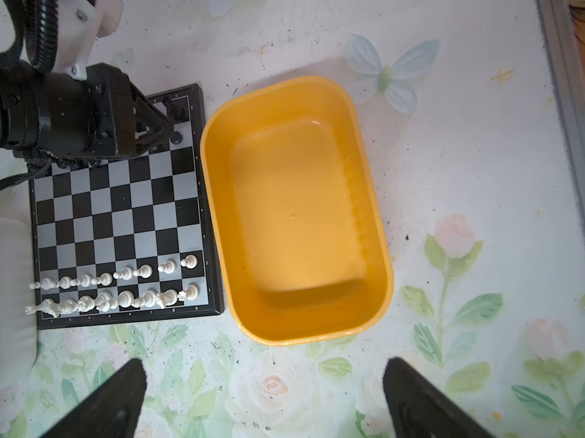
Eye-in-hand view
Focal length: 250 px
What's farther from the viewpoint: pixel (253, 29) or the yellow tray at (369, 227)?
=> The more distant is pixel (253, 29).
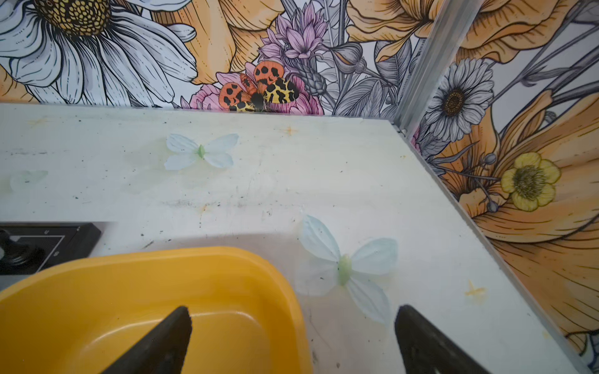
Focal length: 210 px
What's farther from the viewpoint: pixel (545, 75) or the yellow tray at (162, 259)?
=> The more distant is pixel (545, 75).
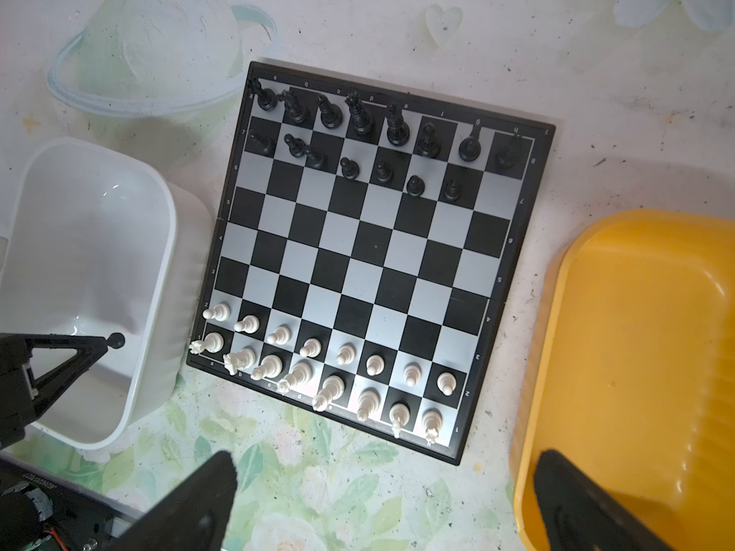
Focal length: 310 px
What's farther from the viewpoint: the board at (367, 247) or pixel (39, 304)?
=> The more distant is pixel (39, 304).
